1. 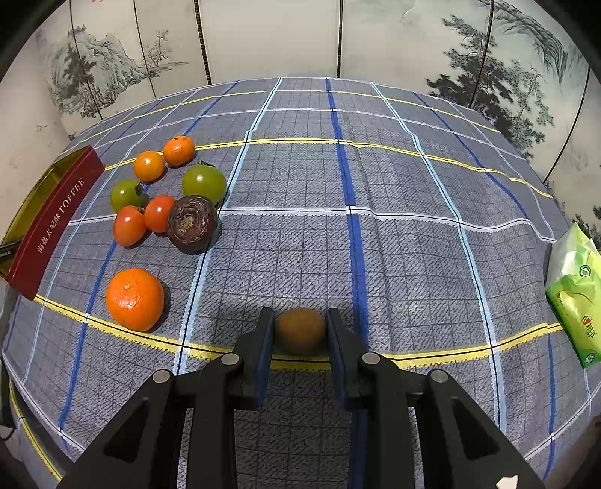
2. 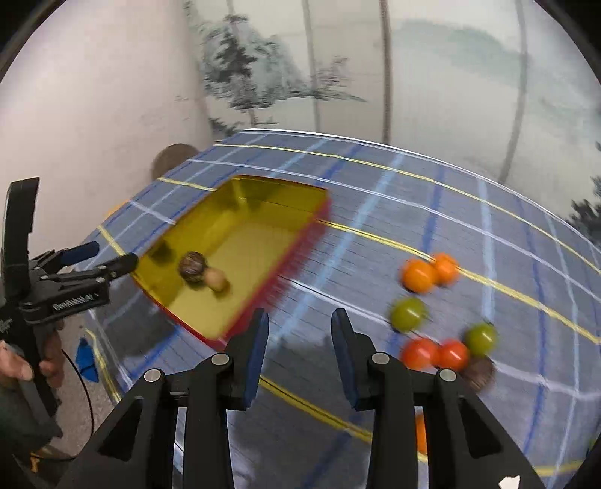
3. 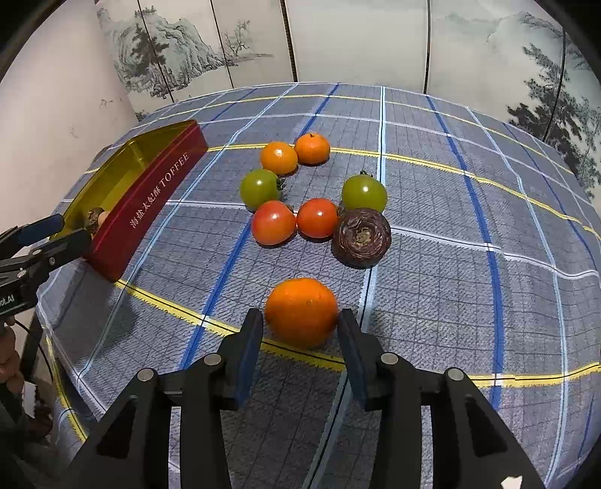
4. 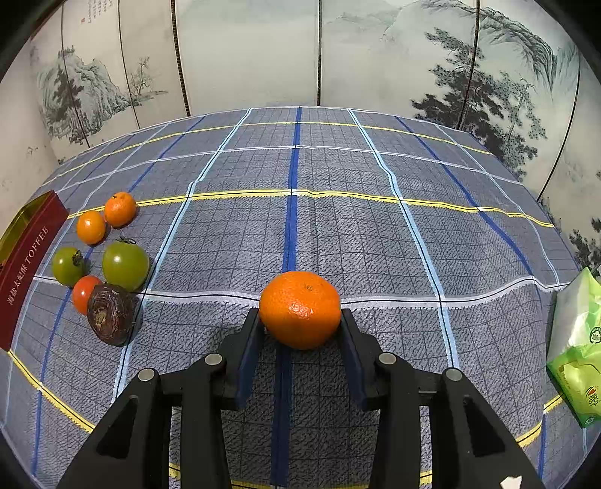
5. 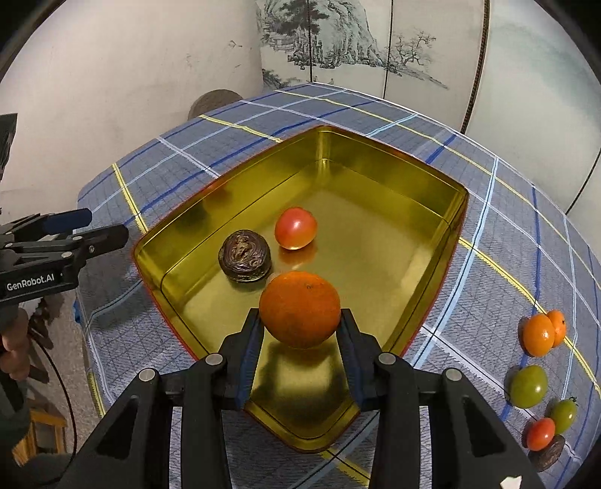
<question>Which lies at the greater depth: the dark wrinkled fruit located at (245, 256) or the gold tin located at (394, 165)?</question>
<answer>Between the dark wrinkled fruit located at (245, 256) and the gold tin located at (394, 165), the one lying at greater depth is the gold tin.</answer>
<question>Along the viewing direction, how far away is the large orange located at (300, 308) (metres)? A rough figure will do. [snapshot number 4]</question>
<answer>Looking through the camera, the large orange located at (300, 308) is about 0.10 metres away.</answer>
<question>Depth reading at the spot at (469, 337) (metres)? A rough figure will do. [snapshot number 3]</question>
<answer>The spot at (469, 337) sits 0.12 metres from the camera.</answer>
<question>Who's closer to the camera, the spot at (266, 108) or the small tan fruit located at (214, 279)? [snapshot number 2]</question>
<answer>Weighing the spot at (266, 108) against the small tan fruit located at (214, 279) for camera distance, the nearer is the small tan fruit located at (214, 279).</answer>
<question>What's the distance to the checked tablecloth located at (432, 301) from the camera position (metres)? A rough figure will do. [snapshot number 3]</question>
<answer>In camera coordinates, the checked tablecloth located at (432, 301) has a depth of 0.14 metres.</answer>
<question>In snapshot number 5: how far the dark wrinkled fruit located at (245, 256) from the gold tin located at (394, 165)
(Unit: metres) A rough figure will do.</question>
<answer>Measured point to point, the dark wrinkled fruit located at (245, 256) and the gold tin located at (394, 165) are 0.17 metres apart.</answer>
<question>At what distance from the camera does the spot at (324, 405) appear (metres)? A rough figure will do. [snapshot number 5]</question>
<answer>The distance from the camera to the spot at (324, 405) is 0.12 metres.</answer>
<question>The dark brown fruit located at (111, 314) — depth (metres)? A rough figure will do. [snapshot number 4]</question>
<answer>From the lens, the dark brown fruit located at (111, 314) is about 0.10 metres away.</answer>
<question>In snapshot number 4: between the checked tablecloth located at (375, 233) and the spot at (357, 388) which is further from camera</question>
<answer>Between the checked tablecloth located at (375, 233) and the spot at (357, 388), the object deeper in the scene is the checked tablecloth located at (375, 233).</answer>
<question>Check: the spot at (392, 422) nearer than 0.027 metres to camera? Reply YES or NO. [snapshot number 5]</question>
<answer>NO.</answer>
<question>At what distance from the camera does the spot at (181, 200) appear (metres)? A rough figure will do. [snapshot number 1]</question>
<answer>The camera is separated from the spot at (181, 200) by 0.14 metres.</answer>
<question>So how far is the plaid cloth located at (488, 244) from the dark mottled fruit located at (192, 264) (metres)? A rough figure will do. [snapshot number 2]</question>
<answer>As the crow flies, the plaid cloth located at (488, 244) to the dark mottled fruit located at (192, 264) is 0.42 metres.</answer>
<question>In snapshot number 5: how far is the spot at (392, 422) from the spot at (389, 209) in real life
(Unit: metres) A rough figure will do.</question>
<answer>The straight-line distance between the spot at (389, 209) and the spot at (392, 422) is 0.20 metres.</answer>
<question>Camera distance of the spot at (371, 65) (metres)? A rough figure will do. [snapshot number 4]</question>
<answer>The spot at (371, 65) appears at a camera distance of 0.52 metres.</answer>
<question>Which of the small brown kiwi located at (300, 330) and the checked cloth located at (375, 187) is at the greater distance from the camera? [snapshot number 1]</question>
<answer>Of the small brown kiwi located at (300, 330) and the checked cloth located at (375, 187), the one with the larger depth is the checked cloth.</answer>
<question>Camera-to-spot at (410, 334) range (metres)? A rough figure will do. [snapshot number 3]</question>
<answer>The camera sees the spot at (410, 334) at a depth of 0.13 metres.</answer>
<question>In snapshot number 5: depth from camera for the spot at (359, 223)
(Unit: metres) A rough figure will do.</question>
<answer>Looking through the camera, the spot at (359, 223) is about 0.20 metres away.</answer>
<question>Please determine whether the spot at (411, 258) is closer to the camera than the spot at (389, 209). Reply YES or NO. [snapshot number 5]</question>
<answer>YES.</answer>
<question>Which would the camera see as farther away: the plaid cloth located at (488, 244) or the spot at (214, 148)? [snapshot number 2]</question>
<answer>For the plaid cloth located at (488, 244) versus the spot at (214, 148), the deeper object is the spot at (214, 148).</answer>
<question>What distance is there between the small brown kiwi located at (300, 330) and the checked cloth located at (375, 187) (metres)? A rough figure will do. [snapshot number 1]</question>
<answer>The checked cloth located at (375, 187) lies at a distance from the small brown kiwi located at (300, 330) of about 0.14 metres.</answer>
